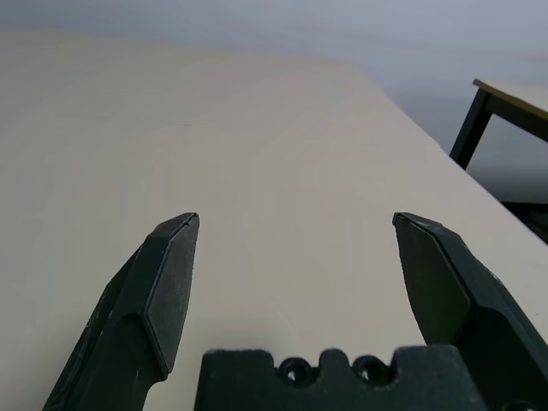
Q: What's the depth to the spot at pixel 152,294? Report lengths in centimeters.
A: around 8.0 cm
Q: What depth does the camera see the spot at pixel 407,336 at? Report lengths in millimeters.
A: around 213 mm
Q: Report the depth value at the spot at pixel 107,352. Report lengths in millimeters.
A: around 67 mm
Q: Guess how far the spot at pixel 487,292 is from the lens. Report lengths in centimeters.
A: around 7.8 cm
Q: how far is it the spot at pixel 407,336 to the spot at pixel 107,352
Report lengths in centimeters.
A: around 19.6 cm
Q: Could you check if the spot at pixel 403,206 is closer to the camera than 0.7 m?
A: yes
